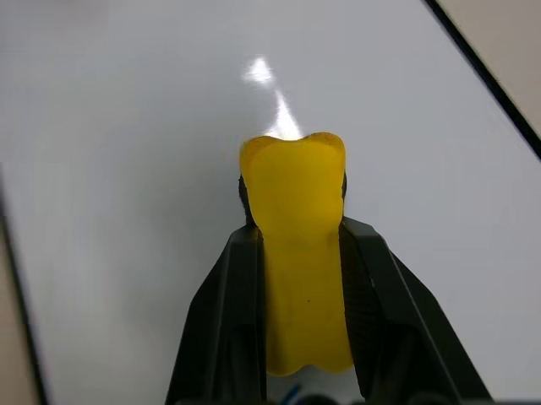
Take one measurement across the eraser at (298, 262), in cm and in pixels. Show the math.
Physical size ≈ 6.0 cm
Edge pixels: (291, 140), (305, 365)
Size in the image = √((305 - 291)² + (365 - 140)²) = 225 px
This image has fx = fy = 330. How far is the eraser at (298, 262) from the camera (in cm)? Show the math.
Distance = focal length · physical size / size in the image = 330 · 6.0 / 225 = 8.8 cm
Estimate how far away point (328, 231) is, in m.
0.09
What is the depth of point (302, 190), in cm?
9.0
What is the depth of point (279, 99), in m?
0.14
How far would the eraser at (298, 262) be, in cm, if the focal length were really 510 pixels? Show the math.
Distance = focal length · physical size / size in the image = 510 · 6.0 / 225 = 13.6 cm
